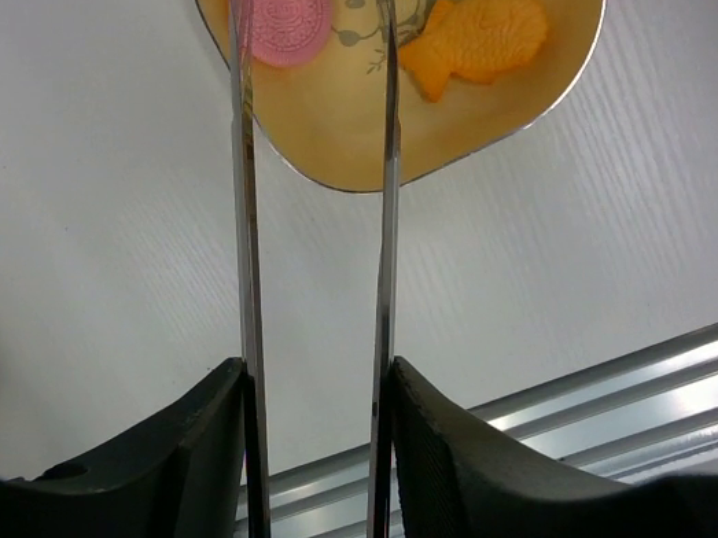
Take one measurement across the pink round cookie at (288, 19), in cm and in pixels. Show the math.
Real size ≈ 3.4 cm
Endpoints: (253, 19), (331, 19)
Apparent size = 331 − 253 = 78 px
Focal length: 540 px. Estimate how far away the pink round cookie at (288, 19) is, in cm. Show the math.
Distance = focal length × real size / apparent size = 540 × 3.4 / 78 = 23.5 cm
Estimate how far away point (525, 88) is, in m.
0.222
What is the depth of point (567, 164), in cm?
25.0
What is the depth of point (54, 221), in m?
0.293
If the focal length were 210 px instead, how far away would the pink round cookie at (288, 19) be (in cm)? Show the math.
Distance = focal length × real size / apparent size = 210 × 3.4 / 78 = 9.2 cm
